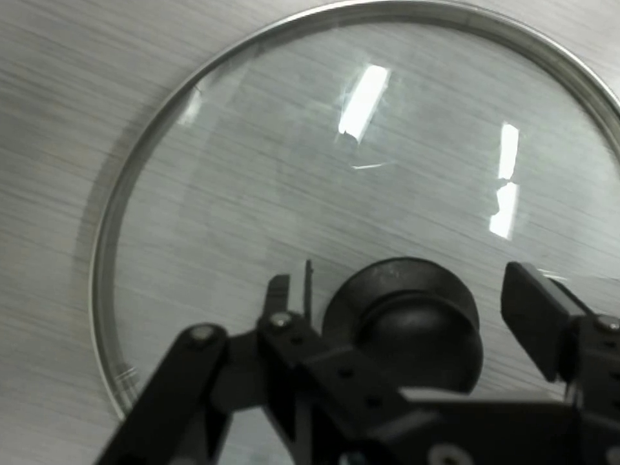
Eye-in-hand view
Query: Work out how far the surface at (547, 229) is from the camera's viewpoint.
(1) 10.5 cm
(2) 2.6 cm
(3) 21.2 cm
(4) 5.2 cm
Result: (3) 21.2 cm
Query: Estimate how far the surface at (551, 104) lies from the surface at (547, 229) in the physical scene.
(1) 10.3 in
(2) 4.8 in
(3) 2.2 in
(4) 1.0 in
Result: (3) 2.2 in
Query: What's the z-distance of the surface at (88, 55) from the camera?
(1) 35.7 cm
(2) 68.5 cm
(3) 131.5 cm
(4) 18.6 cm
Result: (4) 18.6 cm
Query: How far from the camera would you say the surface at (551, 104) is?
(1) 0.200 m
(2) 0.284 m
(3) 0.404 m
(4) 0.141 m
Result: (1) 0.200 m
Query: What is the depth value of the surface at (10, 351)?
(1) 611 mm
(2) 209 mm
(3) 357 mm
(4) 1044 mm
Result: (2) 209 mm
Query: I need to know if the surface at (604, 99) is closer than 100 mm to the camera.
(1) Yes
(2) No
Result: (2) No
